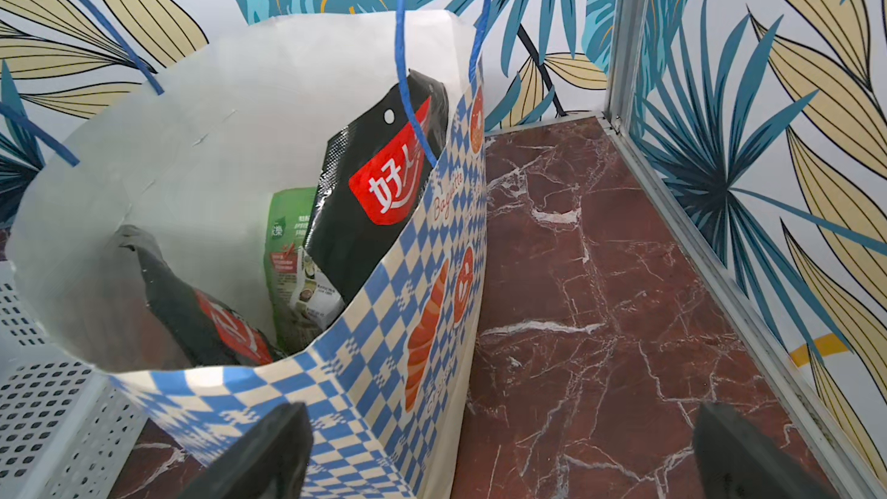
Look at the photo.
### Measure the sideways offset of the dark packet near (217, 338) from the jaws. I need it in inches.
5.2 left

### Is the bag near (189, 154) leftwards compared to the claw?
Yes

### What's the depth of the dark packet near (217, 338) in this frame? I need it in inches. Just the number.
7.4

### is the gripper right of the green packet near (306, 298)
Yes

